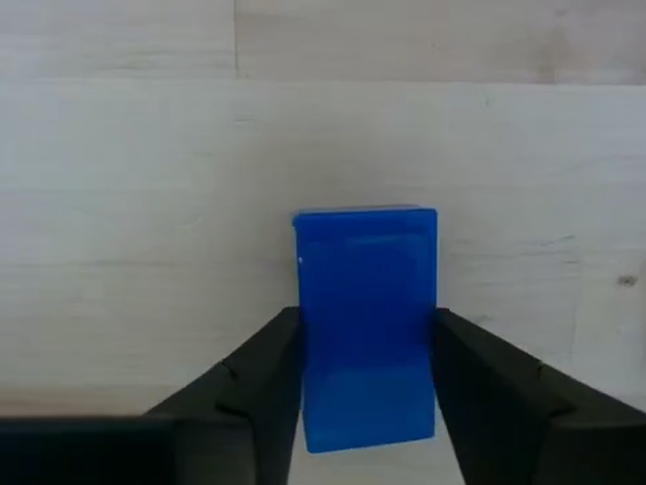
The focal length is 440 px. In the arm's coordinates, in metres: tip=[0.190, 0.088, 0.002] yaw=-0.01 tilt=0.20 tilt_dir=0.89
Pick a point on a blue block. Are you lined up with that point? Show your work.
Blue block: at (366, 324)
Going straight down, the gripper lands at: (364, 323)
Error right in the image ≈ 0.000 m
Error up in the image ≈ 0.002 m
Image right, in the arm's axes = (cos(yaw), sin(yaw)) = (cos(-0.01), sin(-0.01)) = (1.000, -0.010)
Image up, in the arm's axes = (-sin(yaw), cos(yaw)) = (0.010, 1.000)
Move = error right · image right + error up · image up = 0.000 · (1.000, -0.010) + 0.002 · (0.010, 1.000) = (0.000, 0.002) m
Goal = tip + move = (0.190, 0.088) + (0.000, 0.002) = (0.190, 0.090) m
Distance to move = √(0.000² + 0.002²) = 0.002 m
Lined up (within 0.02 m)? 0.002 < 0.02, so yes
